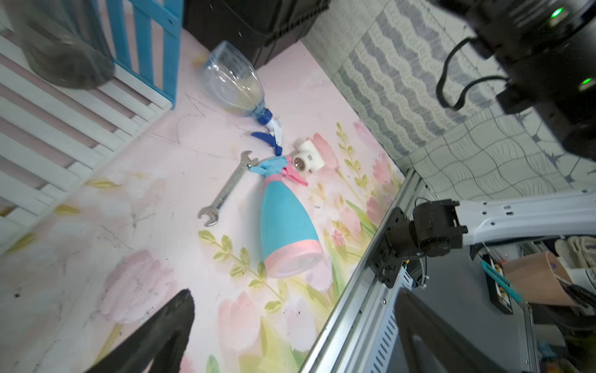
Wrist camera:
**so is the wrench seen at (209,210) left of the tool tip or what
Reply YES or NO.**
YES

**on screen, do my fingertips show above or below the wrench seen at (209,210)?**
The fingertips appear below the wrench seen at (209,210) in the camera image.

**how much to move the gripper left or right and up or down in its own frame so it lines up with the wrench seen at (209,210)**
It's 5.0 in to the left and 3.6 in down in the gripper's frame.

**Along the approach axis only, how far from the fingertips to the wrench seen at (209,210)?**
Roughly 7.9 in ahead of the tips.

